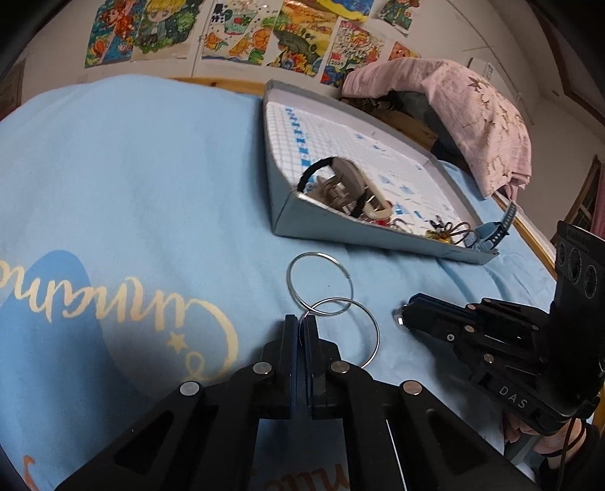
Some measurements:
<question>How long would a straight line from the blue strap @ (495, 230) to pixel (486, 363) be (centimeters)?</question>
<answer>A straight line from the blue strap @ (495, 230) to pixel (486, 363) would be 24.8 centimetres long.</answer>
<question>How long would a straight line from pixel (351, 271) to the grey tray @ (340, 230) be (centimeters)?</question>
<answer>A straight line from pixel (351, 271) to the grey tray @ (340, 230) would be 2.8 centimetres long.</answer>
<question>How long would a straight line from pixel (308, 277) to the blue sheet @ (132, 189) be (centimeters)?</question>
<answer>A straight line from pixel (308, 277) to the blue sheet @ (132, 189) would be 11.7 centimetres long.</answer>
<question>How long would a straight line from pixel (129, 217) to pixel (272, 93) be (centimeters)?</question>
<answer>A straight line from pixel (129, 217) to pixel (272, 93) would be 26.8 centimetres long.</answer>
